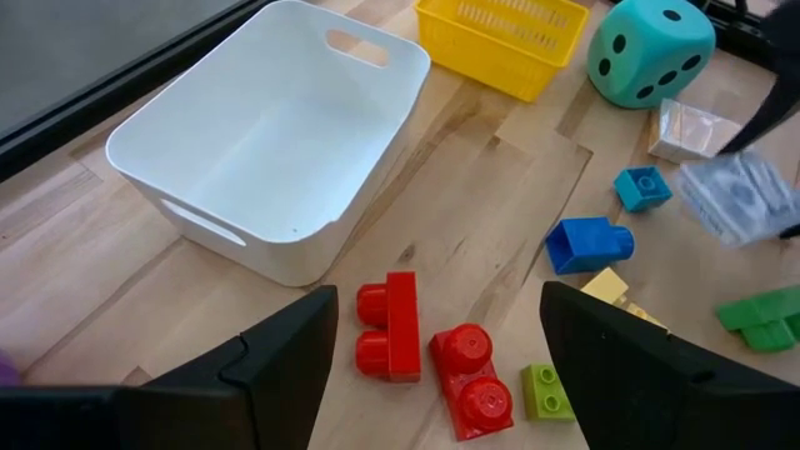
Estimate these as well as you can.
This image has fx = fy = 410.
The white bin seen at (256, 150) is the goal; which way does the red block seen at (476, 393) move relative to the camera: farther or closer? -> farther
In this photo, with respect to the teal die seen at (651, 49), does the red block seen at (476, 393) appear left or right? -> left
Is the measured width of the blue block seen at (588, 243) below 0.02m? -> no
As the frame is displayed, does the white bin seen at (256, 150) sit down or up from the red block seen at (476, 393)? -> up
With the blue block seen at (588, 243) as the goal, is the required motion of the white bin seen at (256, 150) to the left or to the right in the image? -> right
